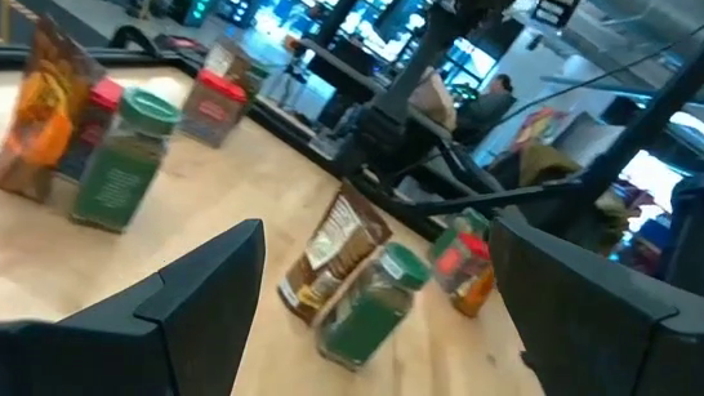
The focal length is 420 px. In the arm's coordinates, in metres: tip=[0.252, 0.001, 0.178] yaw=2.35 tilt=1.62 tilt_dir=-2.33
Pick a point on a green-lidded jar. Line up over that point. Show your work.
Green-lidded jar: pixel (128, 156)
Spot straight below the gripper: below the picture
Offset right in the picture: about -0.115 m
Offset up in the picture: about 0.185 m
Picture right, in the arm's axes = (cos(yaw), sin(yaw)) = (cos(2.35), sin(2.35)) = (-0.703, 0.711)
Picture up, in the arm's axes = (-sin(yaw), cos(yaw)) = (-0.711, -0.703)
Move = offset right * picture right + offset up * picture up = -0.115 * (-0.703, 0.711) + 0.185 * (-0.711, -0.703) = (-0.051, -0.212) m
Target = tip + move = (0.252, 0.001) + (-0.051, -0.212) = (0.201, -0.211) m
Distance to move = sqrt((-0.051)^2 + (-0.212)^2) = 0.218 m
Lined up already (within 0.02 m)? 0.218 >= 0.02, so no
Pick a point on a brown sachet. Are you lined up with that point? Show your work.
Brown sachet: pixel (351, 232)
Spot straight below the gripper: below the picture
Offset right in the picture: about 0.061 m
Offset up in the picture: about 0.222 m
Picture right, in the arm's axes = (cos(yaw), sin(yaw)) = (cos(2.35), sin(2.35)) = (-0.703, 0.711)
Picture up, in the arm's axes = (-sin(yaw), cos(yaw)) = (-0.711, -0.703)
Move = offset right * picture right + offset up * picture up = 0.061 * (-0.703, 0.711) + 0.222 * (-0.711, -0.703) = (-0.201, -0.113) m
Target = tip + move = (0.252, 0.001) + (-0.201, -0.113) = (0.051, -0.112) m
Distance to move = sqrt((-0.201)^2 + (-0.113)^2) = 0.231 m
Lined up (within 0.02 m)? 0.231 >= 0.02, so no
